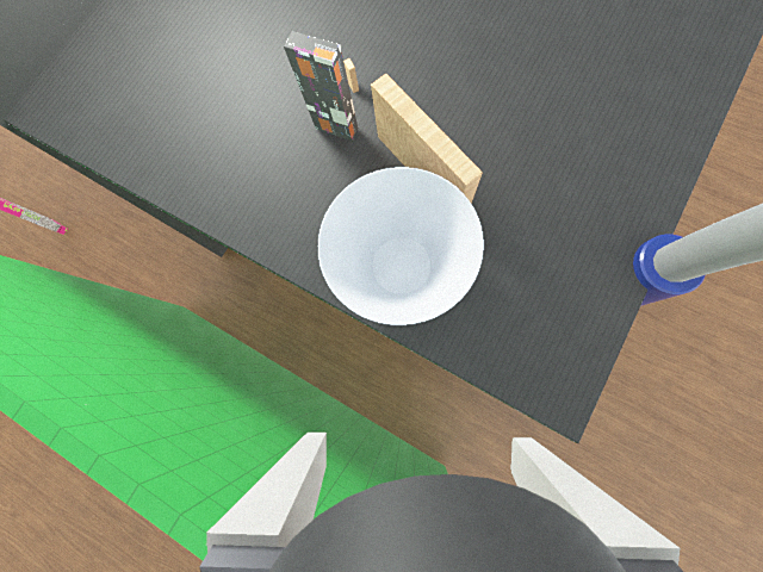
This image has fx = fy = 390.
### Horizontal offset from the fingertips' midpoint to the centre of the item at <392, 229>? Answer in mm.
About 186 mm.

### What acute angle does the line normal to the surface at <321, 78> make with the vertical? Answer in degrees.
About 90°.

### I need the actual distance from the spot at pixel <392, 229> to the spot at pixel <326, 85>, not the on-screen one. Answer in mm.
About 222 mm.

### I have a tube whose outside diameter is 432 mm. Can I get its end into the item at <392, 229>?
No.

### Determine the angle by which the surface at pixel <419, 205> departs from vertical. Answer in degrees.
About 29°.

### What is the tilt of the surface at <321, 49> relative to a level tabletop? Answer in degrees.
About 0°.

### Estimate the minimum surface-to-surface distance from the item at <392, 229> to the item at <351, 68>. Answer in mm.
About 226 mm.

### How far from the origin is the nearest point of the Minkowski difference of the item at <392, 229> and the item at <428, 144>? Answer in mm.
About 6 mm.

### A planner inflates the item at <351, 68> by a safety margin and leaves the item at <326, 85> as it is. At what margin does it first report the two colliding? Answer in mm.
About 61 mm.

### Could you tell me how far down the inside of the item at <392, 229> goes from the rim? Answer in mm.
About 110 mm.

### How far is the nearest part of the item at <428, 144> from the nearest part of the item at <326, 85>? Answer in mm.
About 39 mm.

